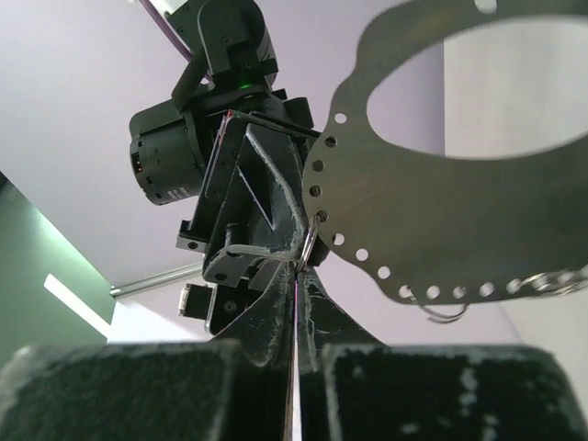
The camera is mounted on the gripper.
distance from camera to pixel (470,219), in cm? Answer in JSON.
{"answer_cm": 13.9}

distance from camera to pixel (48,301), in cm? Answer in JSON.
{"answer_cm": 192.0}

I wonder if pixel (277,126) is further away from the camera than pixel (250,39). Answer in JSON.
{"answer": false}

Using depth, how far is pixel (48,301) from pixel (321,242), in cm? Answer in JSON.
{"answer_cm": 217.4}

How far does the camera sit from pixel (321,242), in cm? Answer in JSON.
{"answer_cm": 14.8}

